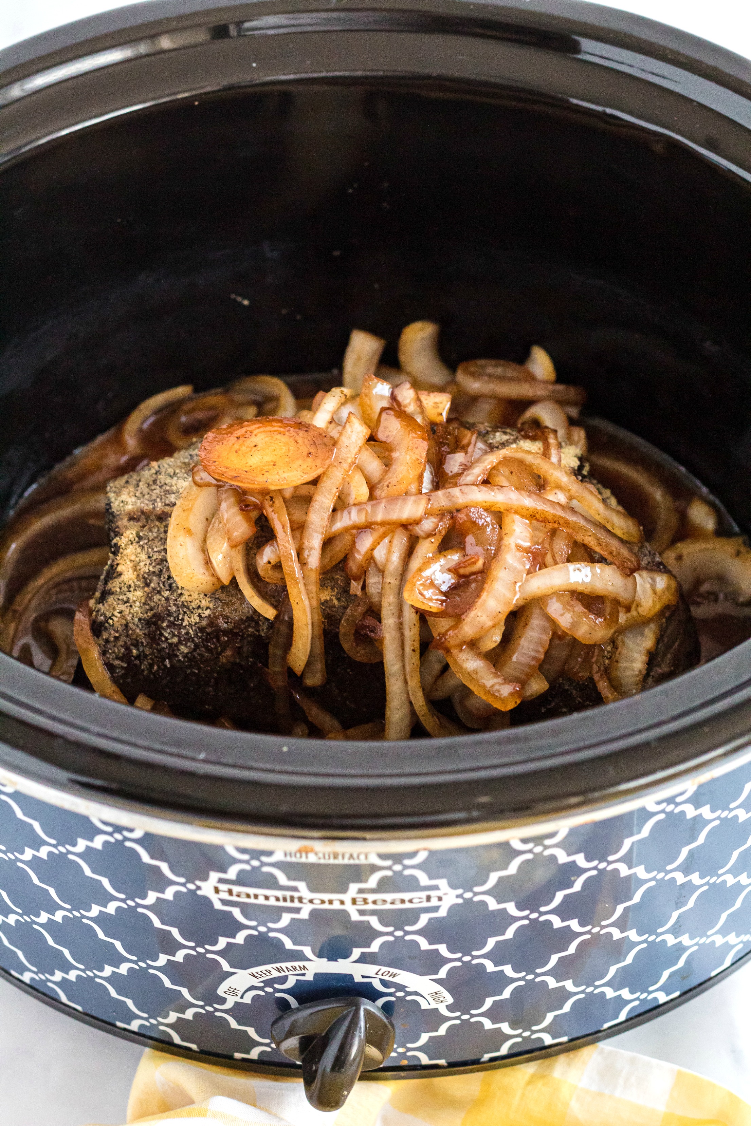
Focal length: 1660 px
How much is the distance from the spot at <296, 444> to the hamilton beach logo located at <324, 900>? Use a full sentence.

The 3D distance between the spot at <296, 444> and the hamilton beach logo located at <324, 900> comes to 17 cm.

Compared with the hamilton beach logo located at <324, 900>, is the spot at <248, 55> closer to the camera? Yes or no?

No.

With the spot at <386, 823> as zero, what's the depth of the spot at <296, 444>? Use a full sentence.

Compared with the spot at <386, 823>, the spot at <296, 444> is farther from the lens by 12 cm.

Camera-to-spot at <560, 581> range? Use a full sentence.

The z-distance from the camera to the spot at <560, 581> is 58 cm.

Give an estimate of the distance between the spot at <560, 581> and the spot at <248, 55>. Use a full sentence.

Measured point to point, the spot at <560, 581> and the spot at <248, 55> are 27 cm apart.

